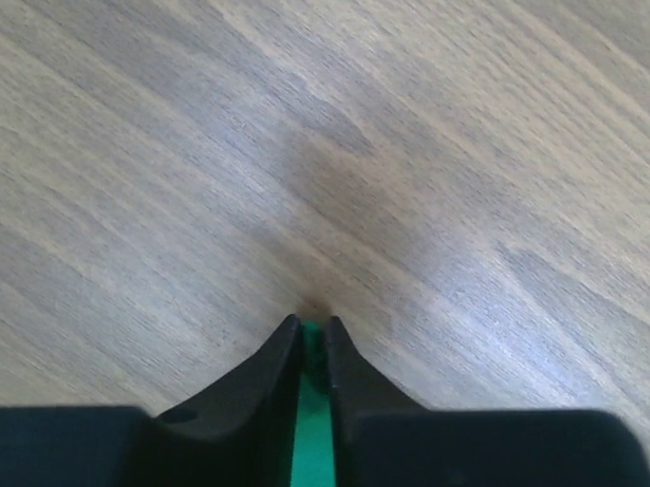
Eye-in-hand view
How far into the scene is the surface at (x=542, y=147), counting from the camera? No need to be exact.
6 inches
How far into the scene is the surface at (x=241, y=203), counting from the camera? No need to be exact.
6 inches
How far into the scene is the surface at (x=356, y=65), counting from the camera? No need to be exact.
6 inches
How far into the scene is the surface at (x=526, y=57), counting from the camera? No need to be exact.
5 inches
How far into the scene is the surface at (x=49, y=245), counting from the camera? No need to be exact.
6 inches
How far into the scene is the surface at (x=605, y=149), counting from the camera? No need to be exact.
6 inches
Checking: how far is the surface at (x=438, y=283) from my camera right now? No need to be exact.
6 inches
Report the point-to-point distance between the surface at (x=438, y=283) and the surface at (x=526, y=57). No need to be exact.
3 inches
